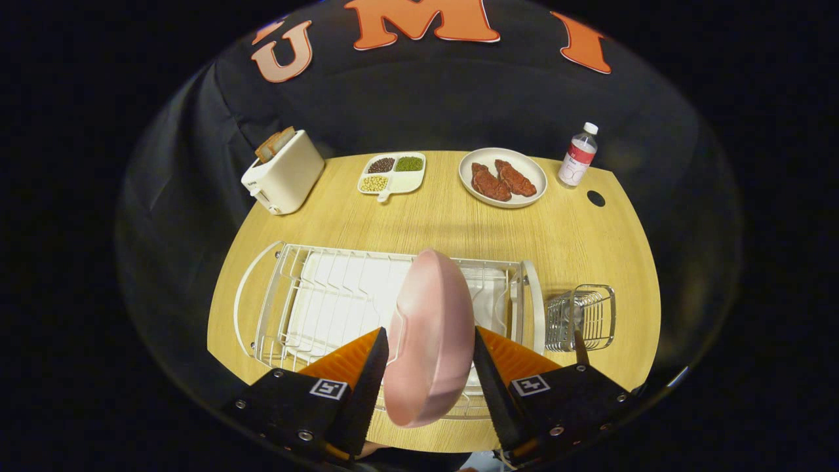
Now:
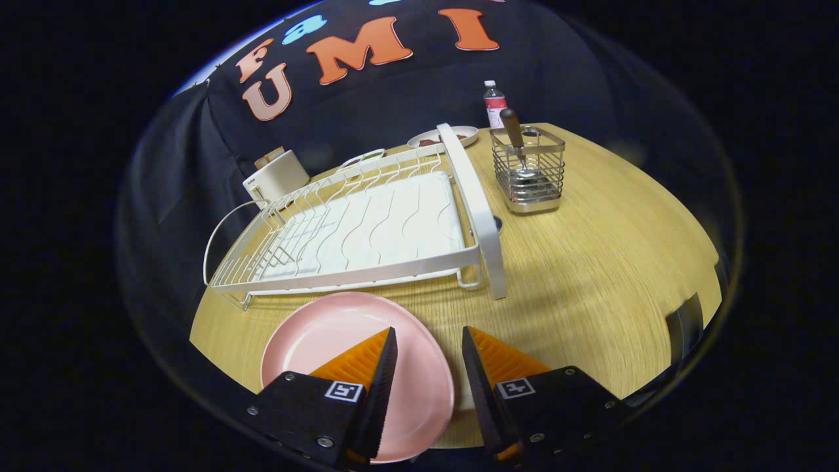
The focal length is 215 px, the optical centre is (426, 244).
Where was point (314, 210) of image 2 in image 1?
[337, 258]
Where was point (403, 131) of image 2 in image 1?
[450, 130]
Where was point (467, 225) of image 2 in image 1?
hidden
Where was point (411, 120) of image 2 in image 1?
[465, 121]
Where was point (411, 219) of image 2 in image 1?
hidden
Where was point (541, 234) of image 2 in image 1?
hidden
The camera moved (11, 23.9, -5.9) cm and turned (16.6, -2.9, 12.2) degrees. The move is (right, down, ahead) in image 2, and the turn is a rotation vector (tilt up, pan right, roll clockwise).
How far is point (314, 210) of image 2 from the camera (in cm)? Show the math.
Match in image 1: (337, 258)
Lens distortion: too large to triangulate
Depth ≈ 39.4 cm
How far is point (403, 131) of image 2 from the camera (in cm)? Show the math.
Match in image 1: (450, 130)
Lens distortion: too large to triangulate
Depth ≈ 63.6 cm
